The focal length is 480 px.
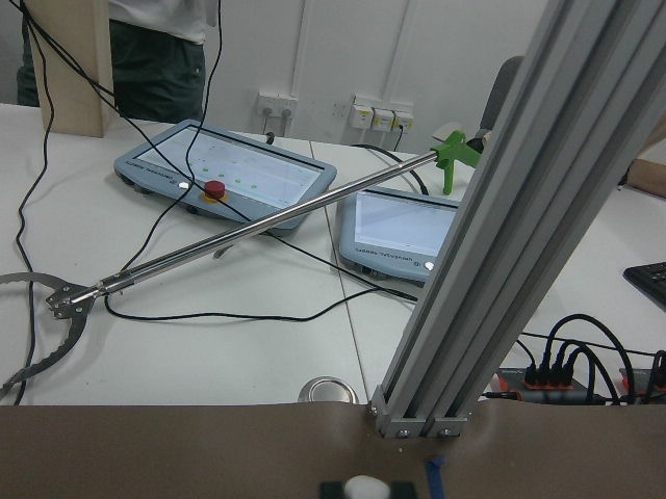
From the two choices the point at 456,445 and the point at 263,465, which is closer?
the point at 263,465

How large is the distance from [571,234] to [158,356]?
1.356ft

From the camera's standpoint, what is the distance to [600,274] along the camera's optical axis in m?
0.805

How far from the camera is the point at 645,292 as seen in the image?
0.786m

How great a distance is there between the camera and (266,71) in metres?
2.079

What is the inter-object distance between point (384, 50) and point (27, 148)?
1.677 m

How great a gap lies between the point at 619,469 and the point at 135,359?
448 millimetres

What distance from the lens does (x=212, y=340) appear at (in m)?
0.535

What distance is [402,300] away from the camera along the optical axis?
65.0 centimetres

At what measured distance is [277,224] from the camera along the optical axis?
0.654 metres

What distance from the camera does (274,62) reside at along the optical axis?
6.766 feet

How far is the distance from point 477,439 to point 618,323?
45.8 centimetres

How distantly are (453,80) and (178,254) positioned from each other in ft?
6.506

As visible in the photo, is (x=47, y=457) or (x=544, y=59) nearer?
(x=544, y=59)

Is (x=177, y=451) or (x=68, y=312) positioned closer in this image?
(x=177, y=451)

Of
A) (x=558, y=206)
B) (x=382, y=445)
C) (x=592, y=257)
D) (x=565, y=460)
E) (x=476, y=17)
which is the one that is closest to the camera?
(x=558, y=206)

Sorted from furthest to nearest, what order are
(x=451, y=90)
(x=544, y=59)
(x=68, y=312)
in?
(x=451, y=90) > (x=68, y=312) > (x=544, y=59)

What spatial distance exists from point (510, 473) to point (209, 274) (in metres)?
0.411

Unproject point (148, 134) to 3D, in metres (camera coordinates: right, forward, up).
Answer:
(-0.329, 0.860, 0.209)

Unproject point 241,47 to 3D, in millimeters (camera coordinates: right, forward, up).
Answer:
(-379, 2008, 851)

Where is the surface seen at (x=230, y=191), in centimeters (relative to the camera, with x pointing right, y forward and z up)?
(-15.3, 72.3, 9.0)

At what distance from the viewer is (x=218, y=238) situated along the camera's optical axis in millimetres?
603

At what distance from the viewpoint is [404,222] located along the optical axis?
756 millimetres
